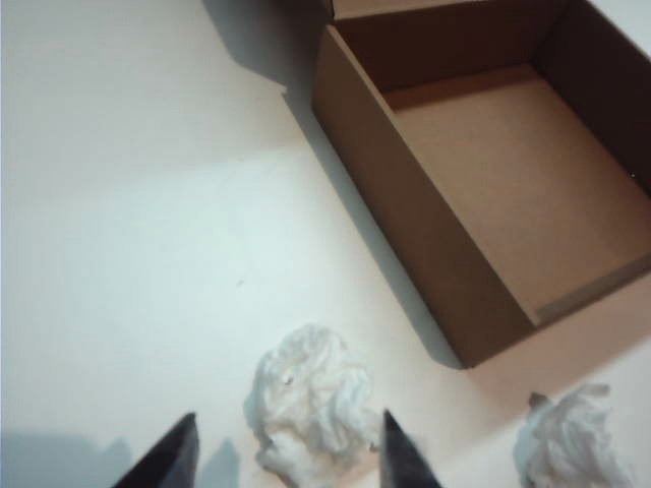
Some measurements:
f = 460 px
To line up with the box at (486, 122), the gripper must shift right.
Counting only the direction the gripper points, the box at (486, 122) is ahead of the jaw tips by 26 centimeters.
